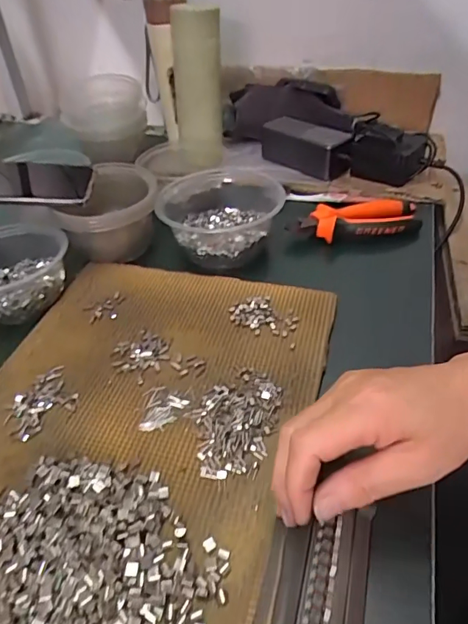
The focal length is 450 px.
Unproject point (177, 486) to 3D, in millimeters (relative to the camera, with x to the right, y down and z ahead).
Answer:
(-38, 115, 296)

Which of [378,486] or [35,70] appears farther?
[35,70]

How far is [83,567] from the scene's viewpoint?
25.2cm

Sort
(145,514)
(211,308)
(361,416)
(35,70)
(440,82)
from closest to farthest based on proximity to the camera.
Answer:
(361,416) → (145,514) → (211,308) → (440,82) → (35,70)

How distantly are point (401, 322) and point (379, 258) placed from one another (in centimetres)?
8.9

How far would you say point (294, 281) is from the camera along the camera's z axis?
0.546m

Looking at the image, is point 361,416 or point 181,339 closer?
point 361,416

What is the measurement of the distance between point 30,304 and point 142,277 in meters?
0.111

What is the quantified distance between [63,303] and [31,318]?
32 millimetres

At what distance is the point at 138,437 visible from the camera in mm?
326

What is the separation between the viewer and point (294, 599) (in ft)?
0.788

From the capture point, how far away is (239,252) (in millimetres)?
463

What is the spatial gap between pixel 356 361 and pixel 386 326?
0.058 metres

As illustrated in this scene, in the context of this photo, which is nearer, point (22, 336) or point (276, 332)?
point (276, 332)

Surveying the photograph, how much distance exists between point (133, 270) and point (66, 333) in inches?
4.08

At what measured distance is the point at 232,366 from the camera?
368 mm

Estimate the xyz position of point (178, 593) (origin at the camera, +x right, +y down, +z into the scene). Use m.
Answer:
(-0.030, 0.155, 0.246)

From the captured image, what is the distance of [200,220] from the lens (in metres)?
0.525

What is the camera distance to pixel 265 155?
667 mm

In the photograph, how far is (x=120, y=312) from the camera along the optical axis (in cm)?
42.5

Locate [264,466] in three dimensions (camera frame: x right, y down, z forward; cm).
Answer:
(2.0, 10.4, 30.2)

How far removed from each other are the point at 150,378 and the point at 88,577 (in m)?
0.149

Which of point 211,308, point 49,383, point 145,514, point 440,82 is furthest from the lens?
point 440,82
